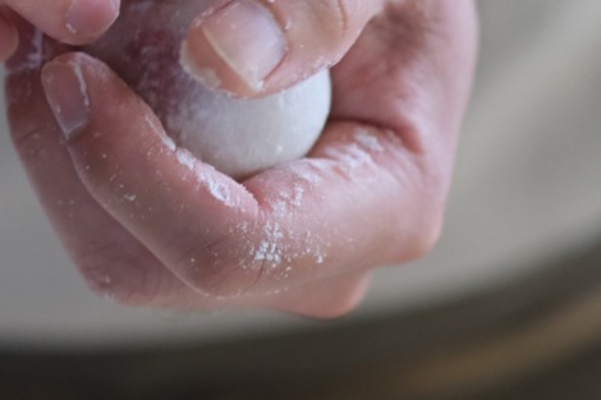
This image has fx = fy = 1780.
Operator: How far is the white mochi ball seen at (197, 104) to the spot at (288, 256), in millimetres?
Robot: 37 mm.
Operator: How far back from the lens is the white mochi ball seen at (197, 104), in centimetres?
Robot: 34.4 cm.
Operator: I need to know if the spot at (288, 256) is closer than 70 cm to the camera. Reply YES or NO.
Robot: YES.
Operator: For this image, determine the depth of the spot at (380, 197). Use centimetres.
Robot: 34.0 cm.
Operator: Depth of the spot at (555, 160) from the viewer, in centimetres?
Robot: 48.6 cm.
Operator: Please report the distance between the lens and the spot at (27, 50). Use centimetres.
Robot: 33.9 cm.
